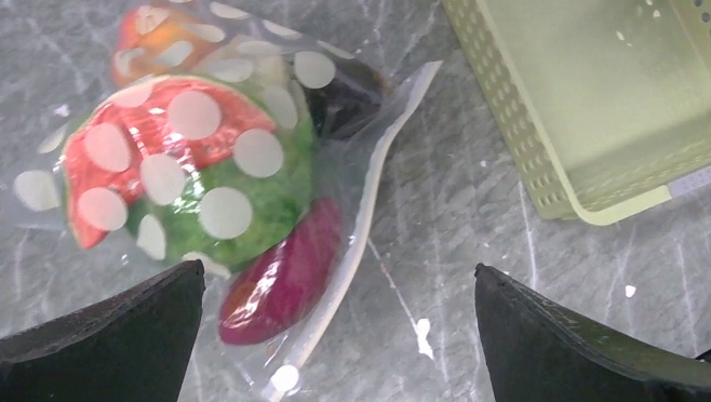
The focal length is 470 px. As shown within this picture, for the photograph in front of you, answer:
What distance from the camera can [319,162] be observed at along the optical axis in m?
0.319

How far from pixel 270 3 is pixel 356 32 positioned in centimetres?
8.0

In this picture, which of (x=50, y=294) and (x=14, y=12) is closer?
(x=50, y=294)

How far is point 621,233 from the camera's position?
15.34 inches

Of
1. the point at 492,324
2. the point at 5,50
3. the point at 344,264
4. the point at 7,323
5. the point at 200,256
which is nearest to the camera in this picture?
the point at 492,324

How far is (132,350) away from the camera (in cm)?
10.1

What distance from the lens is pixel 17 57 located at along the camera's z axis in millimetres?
407

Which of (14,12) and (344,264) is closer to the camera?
(344,264)

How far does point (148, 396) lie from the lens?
0.356 feet

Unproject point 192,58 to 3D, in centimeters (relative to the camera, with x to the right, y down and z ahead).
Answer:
(-9.9, -8.6, 28.6)

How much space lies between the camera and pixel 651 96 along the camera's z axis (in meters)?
0.405

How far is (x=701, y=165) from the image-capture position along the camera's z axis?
0.329 metres

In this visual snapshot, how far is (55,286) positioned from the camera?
381 millimetres

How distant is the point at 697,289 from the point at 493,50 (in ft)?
0.869

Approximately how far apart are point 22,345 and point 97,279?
34.1cm

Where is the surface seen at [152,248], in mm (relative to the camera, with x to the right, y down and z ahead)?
(-123, 29, 283)

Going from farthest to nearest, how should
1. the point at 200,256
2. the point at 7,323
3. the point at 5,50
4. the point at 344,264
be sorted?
the point at 5,50 > the point at 7,323 > the point at 344,264 > the point at 200,256

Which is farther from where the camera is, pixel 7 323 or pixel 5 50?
pixel 5 50

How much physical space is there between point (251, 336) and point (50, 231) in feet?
0.751

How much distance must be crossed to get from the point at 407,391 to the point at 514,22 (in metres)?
0.329

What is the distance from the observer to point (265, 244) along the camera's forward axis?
0.911ft

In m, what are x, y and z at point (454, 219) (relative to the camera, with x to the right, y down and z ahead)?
(0.083, 0.016, 0.390)

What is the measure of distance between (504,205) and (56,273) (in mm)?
377
